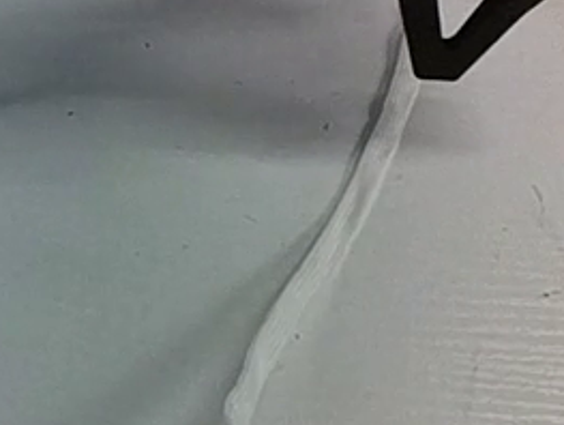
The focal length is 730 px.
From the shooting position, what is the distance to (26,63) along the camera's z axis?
0.270m

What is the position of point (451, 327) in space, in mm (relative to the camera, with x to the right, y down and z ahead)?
(49, 32, 203)

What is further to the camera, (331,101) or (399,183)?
(331,101)

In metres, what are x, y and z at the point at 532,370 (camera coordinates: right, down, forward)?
(0.072, 0.043, 0.195)

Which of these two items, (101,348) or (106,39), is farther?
(106,39)

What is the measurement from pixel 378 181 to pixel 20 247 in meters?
0.116

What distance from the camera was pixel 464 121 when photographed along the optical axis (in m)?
0.247

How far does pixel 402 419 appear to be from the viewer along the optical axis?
7.42 inches

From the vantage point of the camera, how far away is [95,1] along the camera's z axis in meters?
0.291

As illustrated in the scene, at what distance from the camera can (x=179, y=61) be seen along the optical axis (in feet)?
0.875

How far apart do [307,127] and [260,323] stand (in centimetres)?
7.3

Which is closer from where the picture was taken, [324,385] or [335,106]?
[324,385]

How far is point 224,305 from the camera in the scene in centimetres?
20.9

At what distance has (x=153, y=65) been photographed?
0.266 meters

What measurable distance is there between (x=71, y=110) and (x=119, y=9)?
0.057m

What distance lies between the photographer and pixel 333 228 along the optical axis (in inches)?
8.77

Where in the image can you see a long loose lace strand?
[324, 271]

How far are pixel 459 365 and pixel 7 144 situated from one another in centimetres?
16.9
